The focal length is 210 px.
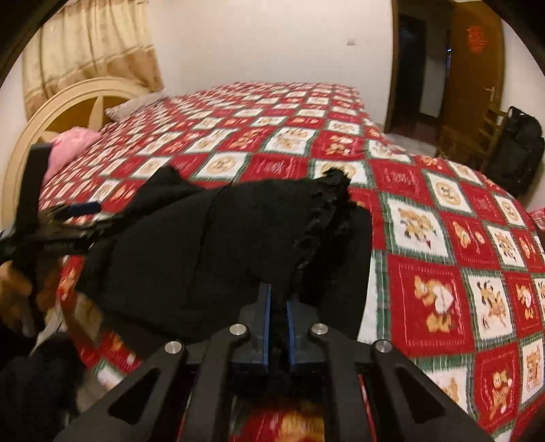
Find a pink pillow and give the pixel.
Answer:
(73,146)

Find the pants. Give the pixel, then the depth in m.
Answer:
(221, 245), 0.127 m

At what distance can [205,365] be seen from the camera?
5.3 centimetres

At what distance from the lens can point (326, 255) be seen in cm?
12.2

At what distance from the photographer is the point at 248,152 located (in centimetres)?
32.7

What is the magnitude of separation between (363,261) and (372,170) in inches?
6.97

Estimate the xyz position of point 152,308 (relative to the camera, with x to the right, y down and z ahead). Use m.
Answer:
(-0.078, 0.048, 0.110)

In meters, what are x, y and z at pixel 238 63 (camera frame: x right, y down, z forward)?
(-0.350, -1.666, 1.507)

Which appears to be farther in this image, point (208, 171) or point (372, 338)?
point (208, 171)

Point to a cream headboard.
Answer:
[51, 116]

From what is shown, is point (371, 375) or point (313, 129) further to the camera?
point (313, 129)

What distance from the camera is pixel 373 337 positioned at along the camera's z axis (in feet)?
0.371

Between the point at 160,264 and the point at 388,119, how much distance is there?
232.2 centimetres

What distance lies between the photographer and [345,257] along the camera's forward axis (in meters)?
0.126

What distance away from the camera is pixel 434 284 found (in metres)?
0.134

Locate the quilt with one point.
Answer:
(443, 238)

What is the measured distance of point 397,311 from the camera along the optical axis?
0.406 ft

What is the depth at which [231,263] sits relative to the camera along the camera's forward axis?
0.121m

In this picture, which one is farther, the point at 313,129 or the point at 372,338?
the point at 313,129

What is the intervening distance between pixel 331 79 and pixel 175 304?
217.4 cm

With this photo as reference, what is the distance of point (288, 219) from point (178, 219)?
7.8cm
